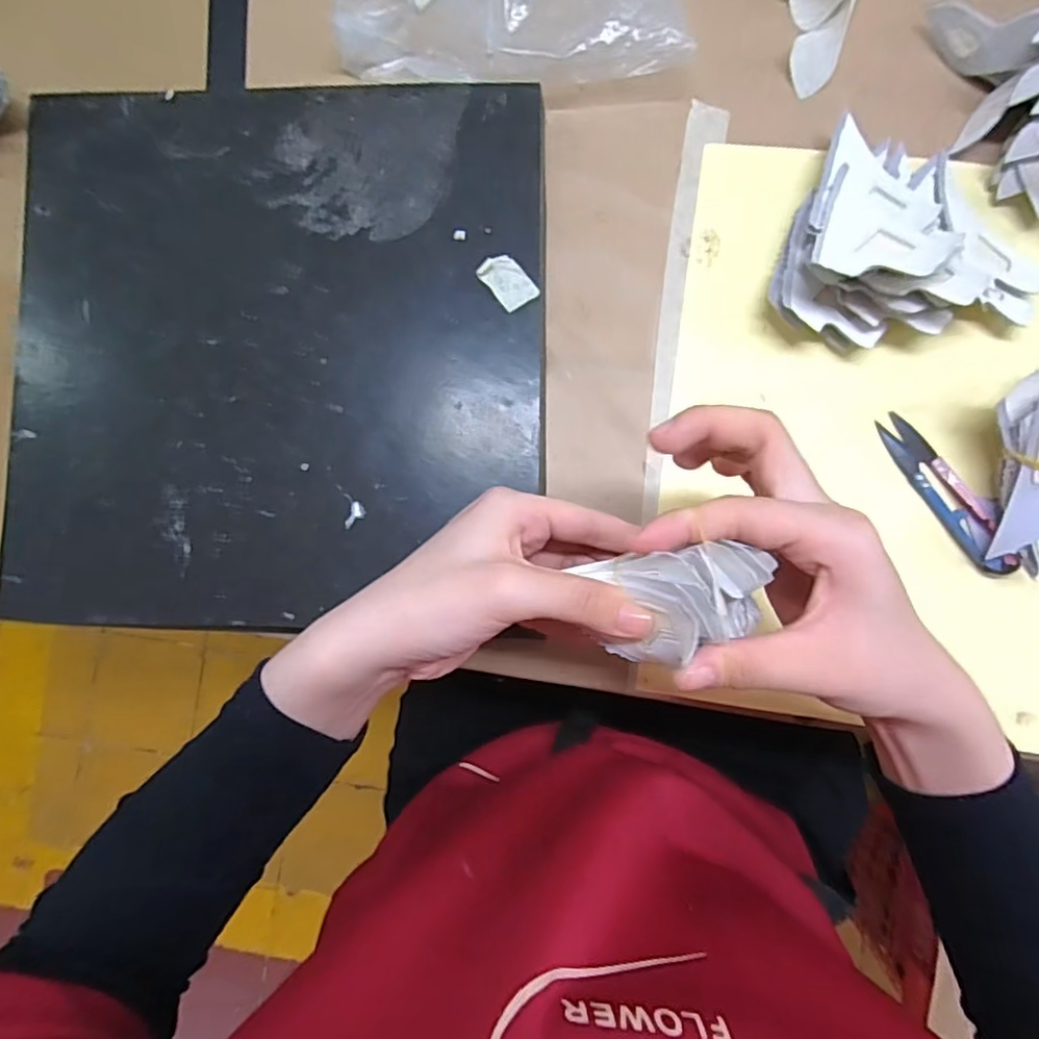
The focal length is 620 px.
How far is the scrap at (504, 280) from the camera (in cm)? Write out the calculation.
Edges: (487, 258), (527, 304)
Actual size: about 3.3 cm
Size in the image = sqrt((527 - 487)^2 + (304 - 258)^2) = 61 px
Depth = focal length * actual size / size in the image = 620 * 3.3 / 61 = 33.5 cm
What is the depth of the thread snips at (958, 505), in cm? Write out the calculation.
Edges: (889, 415), (1015, 572)
Actual size: about 10.8 cm
Size in the image = sqrt((1015 - 889)^2 + (572 - 415)^2) = 201 px
Depth = focal length * actual size / size in the image = 620 * 10.8 / 201 = 33.3 cm
